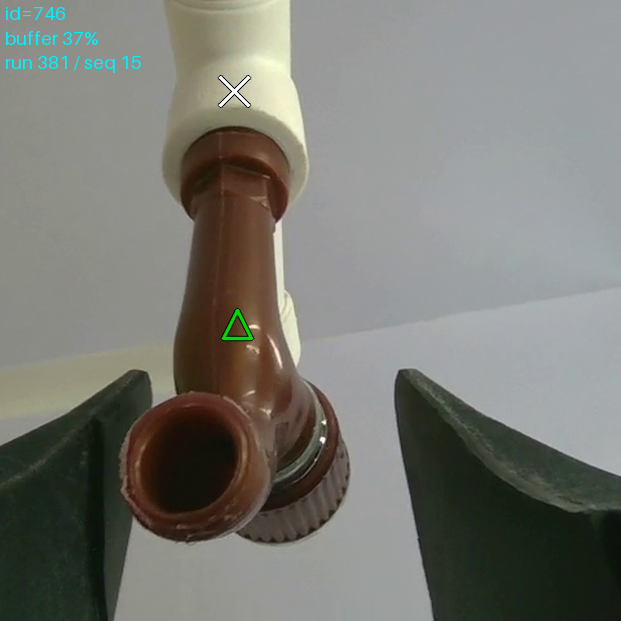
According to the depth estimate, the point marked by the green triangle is 0.109 metres from the camera.
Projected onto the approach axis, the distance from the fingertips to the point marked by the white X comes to 0.045 metres.
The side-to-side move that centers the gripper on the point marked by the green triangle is 0.006 metres left.
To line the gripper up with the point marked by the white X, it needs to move 0.009 metres left.
